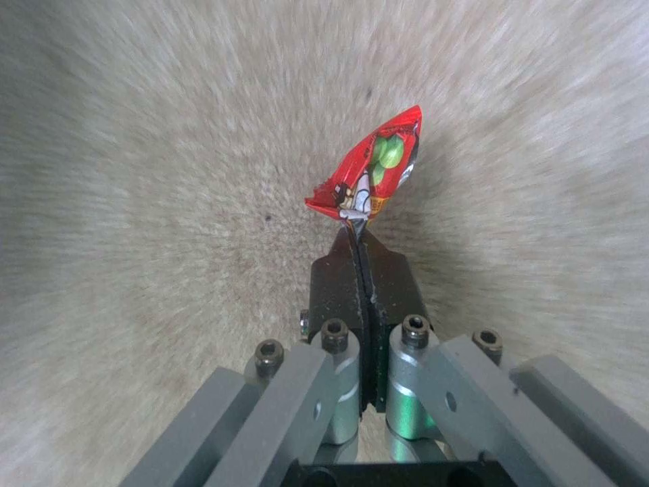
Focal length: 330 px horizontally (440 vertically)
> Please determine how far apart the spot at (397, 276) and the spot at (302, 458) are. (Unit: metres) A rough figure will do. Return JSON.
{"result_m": 0.06}
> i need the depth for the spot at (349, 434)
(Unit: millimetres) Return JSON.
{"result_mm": 97}
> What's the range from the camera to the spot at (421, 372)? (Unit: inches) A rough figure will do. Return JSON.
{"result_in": 3}
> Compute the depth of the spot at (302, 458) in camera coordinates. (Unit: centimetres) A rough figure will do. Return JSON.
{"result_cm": 7}
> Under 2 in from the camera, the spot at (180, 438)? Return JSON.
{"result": false}
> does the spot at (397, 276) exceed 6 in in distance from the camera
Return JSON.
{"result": false}
